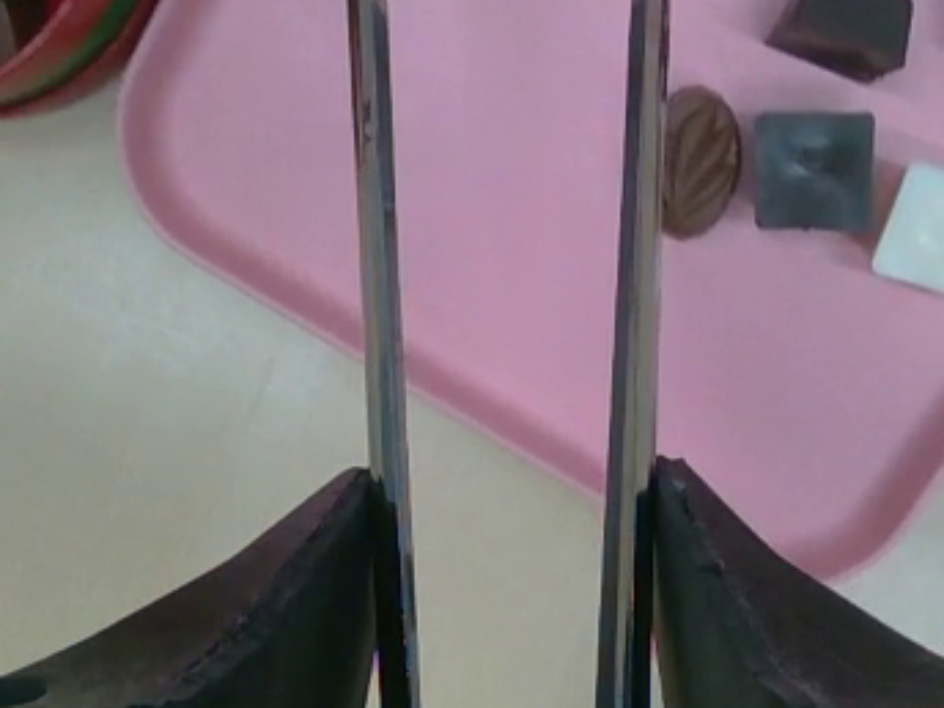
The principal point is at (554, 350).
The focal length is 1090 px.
[request] Estimate where the dark square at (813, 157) is relative to the camera in 3D, returning x, y, z in centimetres with axes x right, y down, z forward.
[reply] (5.8, -4.3, 24.3)
